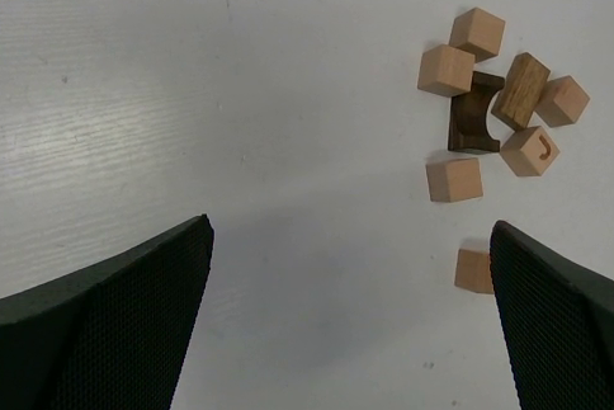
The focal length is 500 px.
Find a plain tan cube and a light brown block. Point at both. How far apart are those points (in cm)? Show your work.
Plain tan cube: pixel (447, 67), depth ≈ 36.7 cm
Light brown block: pixel (477, 32), depth ≈ 37.8 cm
Offset across the image ≈ 3.9 cm
Depth offset = 37.8 - 36.7 = 1.1 cm
Straight-line distance = √(offset across the image² + depth offset²) = √(3.9² + 1.1²) = 4.1 cm
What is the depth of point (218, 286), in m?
0.33
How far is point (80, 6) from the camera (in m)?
0.30
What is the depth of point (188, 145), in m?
0.32
